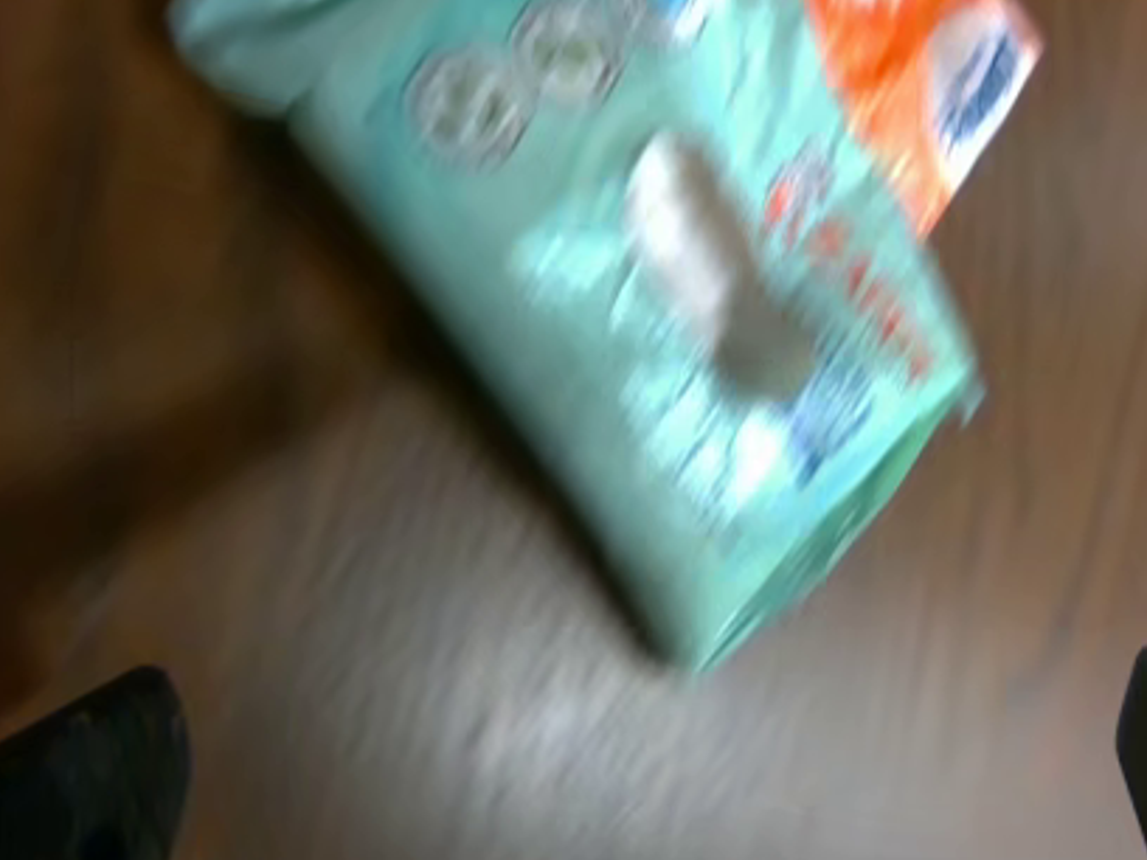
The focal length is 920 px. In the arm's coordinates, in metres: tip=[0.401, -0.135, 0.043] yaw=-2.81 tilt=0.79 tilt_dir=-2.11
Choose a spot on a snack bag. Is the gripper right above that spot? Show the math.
Snack bag: pixel (543, 71)
Spot straight below the gripper: (417, 650)
Gap right in the image ~ 0.002 m
Gap up in the image ~ 0.080 m
Image right, in the arm's axes = (cos(yaw), sin(yaw)) = (cos(-2.81), sin(-2.81)) = (-0.946, -0.326)
Image up, in the arm's axes = (-sin(yaw), cos(yaw)) = (0.326, -0.946)
Move = gap right * image right + gap up * image up = 0.002 * (-0.946, -0.326) + 0.080 * (0.326, -0.946) = (0.024, -0.076) m
Goal = tip + move = (0.401, -0.135) + (0.024, -0.076) = (0.425, -0.211) m
Distance to move = sqrt(0.024**2 + (-0.076)**2) = 0.080 m
Lined up (within 0.02 m)? 0.080 >= 0.02, so no
